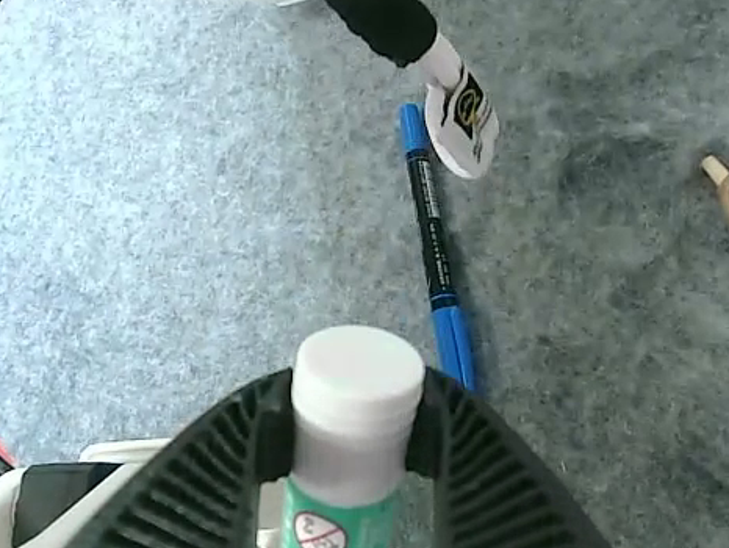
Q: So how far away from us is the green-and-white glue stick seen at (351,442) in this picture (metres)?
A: 0.115 metres or so.
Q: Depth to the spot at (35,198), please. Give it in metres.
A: I'd estimate 0.462 metres.
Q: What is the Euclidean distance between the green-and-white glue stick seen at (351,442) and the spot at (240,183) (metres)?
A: approx 0.270 metres
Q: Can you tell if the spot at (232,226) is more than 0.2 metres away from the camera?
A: Yes.
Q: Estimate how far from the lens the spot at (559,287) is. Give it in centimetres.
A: The spot at (559,287) sits about 26.6 centimetres away.
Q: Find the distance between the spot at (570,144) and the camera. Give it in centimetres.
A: Close to 27.8 centimetres.
